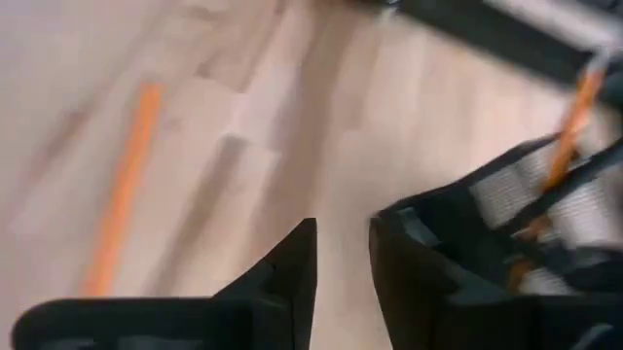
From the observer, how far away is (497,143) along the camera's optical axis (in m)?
0.318

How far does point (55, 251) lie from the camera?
18.7cm

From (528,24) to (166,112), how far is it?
433 millimetres

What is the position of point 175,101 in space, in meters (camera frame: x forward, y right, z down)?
(0.246, -0.110, -0.059)

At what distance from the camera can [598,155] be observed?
19.4 cm

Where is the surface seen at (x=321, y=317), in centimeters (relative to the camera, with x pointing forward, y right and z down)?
(21.0, 0.3, 9.4)

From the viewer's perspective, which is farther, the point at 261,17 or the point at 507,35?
the point at 507,35

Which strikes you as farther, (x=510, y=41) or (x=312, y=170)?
(x=510, y=41)

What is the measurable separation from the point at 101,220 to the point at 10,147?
7.7cm

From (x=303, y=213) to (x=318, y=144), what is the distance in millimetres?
62

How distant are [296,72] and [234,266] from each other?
7.01 inches

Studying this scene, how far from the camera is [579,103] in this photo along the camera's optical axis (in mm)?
181

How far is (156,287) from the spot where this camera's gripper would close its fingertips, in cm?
14.6

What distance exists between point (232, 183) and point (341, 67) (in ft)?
0.517

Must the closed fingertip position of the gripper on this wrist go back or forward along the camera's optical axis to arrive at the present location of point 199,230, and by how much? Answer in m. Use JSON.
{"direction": "forward", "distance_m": 0.104}

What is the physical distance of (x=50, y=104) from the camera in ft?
0.722

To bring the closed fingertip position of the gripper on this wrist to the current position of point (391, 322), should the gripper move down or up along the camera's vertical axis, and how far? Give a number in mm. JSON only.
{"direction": "down", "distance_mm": 20}

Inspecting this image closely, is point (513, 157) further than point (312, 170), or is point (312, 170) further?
point (312, 170)

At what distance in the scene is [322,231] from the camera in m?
0.235

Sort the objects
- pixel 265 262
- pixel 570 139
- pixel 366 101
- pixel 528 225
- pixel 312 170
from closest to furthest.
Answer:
1. pixel 265 262
2. pixel 570 139
3. pixel 528 225
4. pixel 312 170
5. pixel 366 101

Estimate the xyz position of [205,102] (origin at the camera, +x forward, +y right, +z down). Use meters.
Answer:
(0.253, -0.089, -0.060)

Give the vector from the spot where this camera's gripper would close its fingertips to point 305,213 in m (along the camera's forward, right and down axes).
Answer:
(0.128, -0.019, 0.009)

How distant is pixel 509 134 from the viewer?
32.8 centimetres

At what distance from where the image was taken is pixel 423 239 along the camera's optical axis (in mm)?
248

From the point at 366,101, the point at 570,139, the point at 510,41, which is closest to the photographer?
the point at 570,139

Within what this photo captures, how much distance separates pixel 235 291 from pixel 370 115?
25.2cm

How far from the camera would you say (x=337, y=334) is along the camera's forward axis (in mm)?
209
